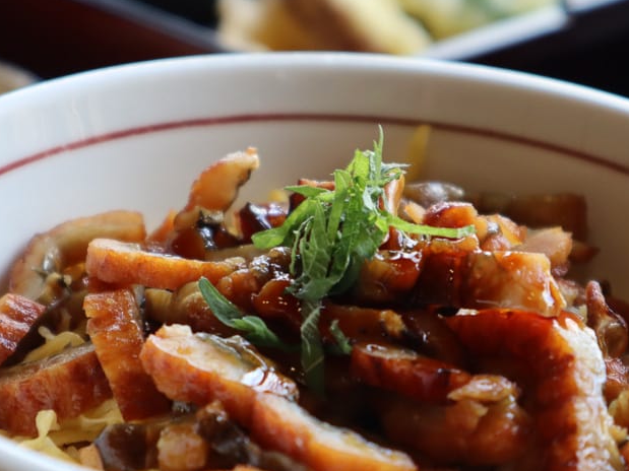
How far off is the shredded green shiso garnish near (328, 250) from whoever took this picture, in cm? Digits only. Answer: 28.0
